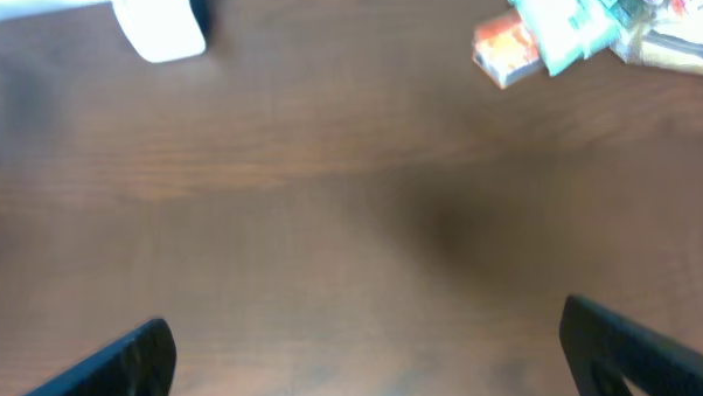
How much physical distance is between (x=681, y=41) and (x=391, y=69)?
0.886ft

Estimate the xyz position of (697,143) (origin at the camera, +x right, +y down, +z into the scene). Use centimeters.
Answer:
(32.2, -5.1, 34.6)

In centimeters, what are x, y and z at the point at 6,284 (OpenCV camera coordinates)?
(-35.5, 8.9, 38.9)

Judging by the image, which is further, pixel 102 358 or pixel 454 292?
pixel 454 292

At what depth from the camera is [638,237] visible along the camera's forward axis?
1.045 ft

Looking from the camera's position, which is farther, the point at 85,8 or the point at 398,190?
the point at 85,8

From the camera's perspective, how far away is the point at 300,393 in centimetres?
30.7

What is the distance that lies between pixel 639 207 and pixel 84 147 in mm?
591

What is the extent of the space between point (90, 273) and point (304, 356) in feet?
0.783

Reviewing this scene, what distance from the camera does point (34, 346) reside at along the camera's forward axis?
14.04 inches

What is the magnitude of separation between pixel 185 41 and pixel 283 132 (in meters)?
0.189

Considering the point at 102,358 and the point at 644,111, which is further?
the point at 644,111

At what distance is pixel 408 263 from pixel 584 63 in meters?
0.291

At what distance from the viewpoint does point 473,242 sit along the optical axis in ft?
1.109

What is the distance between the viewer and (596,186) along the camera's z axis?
0.343 metres

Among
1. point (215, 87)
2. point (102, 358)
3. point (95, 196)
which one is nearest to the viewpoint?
point (102, 358)

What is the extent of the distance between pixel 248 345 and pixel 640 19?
0.473 m

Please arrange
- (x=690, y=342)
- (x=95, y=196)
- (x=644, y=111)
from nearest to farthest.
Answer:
(x=690, y=342), (x=644, y=111), (x=95, y=196)

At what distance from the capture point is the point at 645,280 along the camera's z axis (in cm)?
30.3

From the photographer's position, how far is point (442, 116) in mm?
399

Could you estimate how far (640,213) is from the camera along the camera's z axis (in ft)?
1.072

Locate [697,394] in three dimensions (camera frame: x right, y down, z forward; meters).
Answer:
(0.054, 0.030, 0.057)

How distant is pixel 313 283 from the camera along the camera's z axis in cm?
34.3
